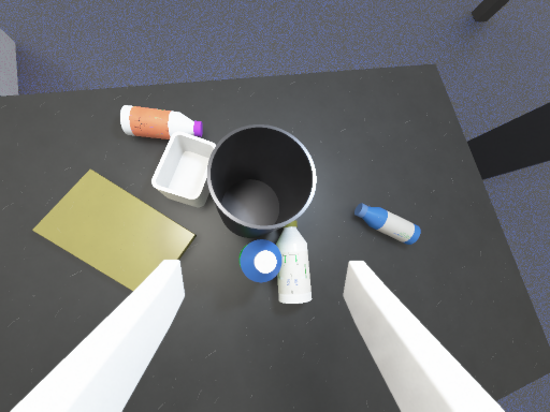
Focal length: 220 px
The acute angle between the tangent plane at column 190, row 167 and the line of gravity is 90 deg.
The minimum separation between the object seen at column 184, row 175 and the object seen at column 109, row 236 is 3.1 centimetres.
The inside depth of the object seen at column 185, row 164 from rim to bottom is 6.8 centimetres.
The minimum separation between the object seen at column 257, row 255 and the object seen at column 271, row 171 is 0.7 centimetres.
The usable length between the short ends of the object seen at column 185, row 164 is 10.1 centimetres.
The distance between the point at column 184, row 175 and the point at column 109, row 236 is 17.1 centimetres.
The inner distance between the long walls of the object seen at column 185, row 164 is 7.1 centimetres.
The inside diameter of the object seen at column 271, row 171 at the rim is 12.7 centimetres.
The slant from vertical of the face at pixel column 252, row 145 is 0 deg.
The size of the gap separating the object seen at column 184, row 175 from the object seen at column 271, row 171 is 2.5 centimetres.
